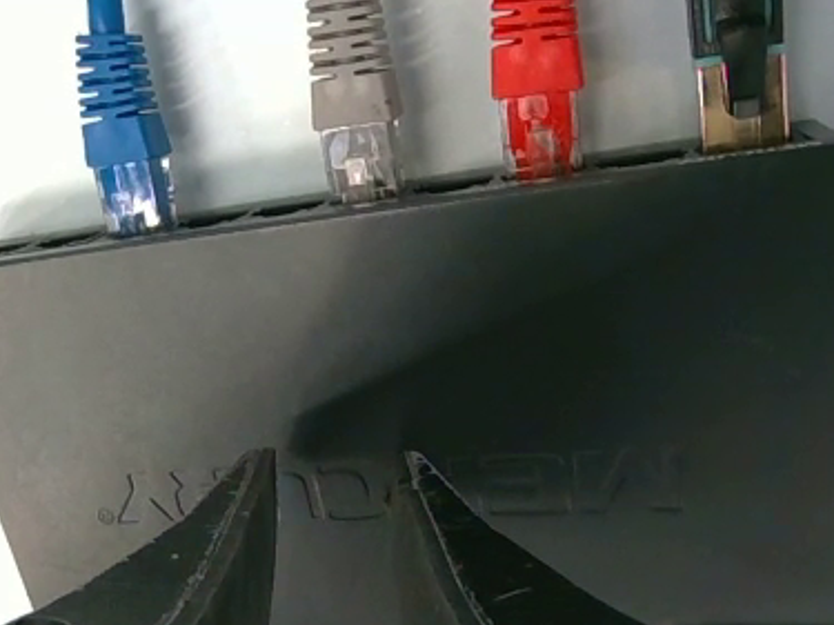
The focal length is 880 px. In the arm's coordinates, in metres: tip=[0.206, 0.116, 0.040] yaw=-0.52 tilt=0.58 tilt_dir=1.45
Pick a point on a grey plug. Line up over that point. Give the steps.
Grey plug: at (352, 76)
Spot straight below the gripper: (337, 439)
Gap right in the image ~ 0.001 m
Gap up in the image ~ 0.062 m
Image right, in the arm's axes = (cos(yaw), sin(yaw)) = (cos(-0.52), sin(-0.52)) = (0.868, -0.497)
Image up, in the arm's axes = (-sin(yaw), cos(yaw)) = (0.497, 0.868)
Move = gap right * image right + gap up * image up = 0.001 * (0.868, -0.497) + 0.062 * (0.497, 0.868) = (0.032, 0.053) m
Goal = tip + move = (0.206, 0.116) + (0.032, 0.053) = (0.238, 0.169) m
Length of the move = sqrt(0.032**2 + 0.053**2) = 0.062 m
Lined up before moving (within 0.02 m)? 0.062 >= 0.02, so no
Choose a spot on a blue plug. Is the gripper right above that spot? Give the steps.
Blue plug: at (118, 110)
Spot straight below the gripper: (337, 439)
Gap right in the image ~ -0.041 m
Gap up in the image ~ 0.056 m
Image right, in the arm's axes = (cos(yaw), sin(yaw)) = (cos(-0.52), sin(-0.52)) = (0.868, -0.497)
Image up, in the arm's axes = (-sin(yaw), cos(yaw)) = (0.497, 0.868)
Move = gap right * image right + gap up * image up = -0.041 * (0.868, -0.497) + 0.056 * (0.497, 0.868) = (-0.008, 0.069) m
Goal = tip + move = (0.206, 0.116) + (-0.008, 0.069) = (0.198, 0.185) m
Length of the move = sqrt((-0.008)**2 + 0.069**2) = 0.069 m
Lined up (within 0.02 m)? 0.069 >= 0.02, so no
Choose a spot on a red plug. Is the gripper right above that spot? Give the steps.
Red plug: at (534, 41)
Spot straight below the gripper: (337, 439)
Gap right in the image ~ 0.030 m
Gap up in the image ~ 0.067 m
Image right, in the arm's axes = (cos(yaw), sin(yaw)) = (cos(-0.52), sin(-0.52)) = (0.868, -0.497)
Image up, in the arm's axes = (-sin(yaw), cos(yaw)) = (0.497, 0.868)
Move = gap right * image right + gap up * image up = 0.030 * (0.868, -0.497) + 0.067 * (0.497, 0.868) = (0.059, 0.043) m
Goal = tip + move = (0.206, 0.116) + (0.059, 0.043) = (0.265, 0.159) m
Length of the move = sqrt(0.059**2 + 0.043**2) = 0.073 m
Lined up (within 0.02 m)? 0.073 >= 0.02, so no
